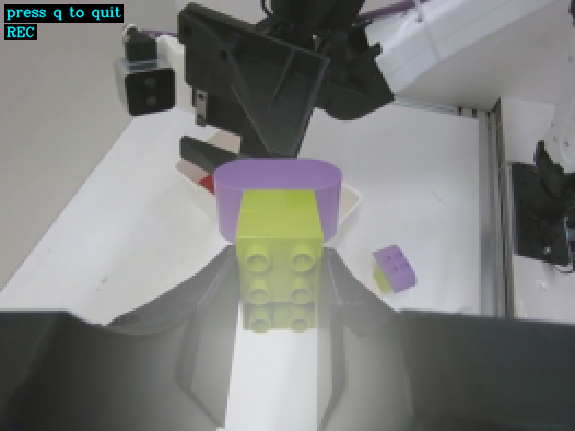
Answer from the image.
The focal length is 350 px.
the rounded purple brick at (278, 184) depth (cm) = 16
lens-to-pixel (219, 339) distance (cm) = 11
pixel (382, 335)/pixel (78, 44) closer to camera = pixel (382, 335)
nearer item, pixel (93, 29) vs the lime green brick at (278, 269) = lime green brick at (278, 269)
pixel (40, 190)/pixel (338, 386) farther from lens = pixel (40, 190)
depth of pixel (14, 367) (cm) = 3
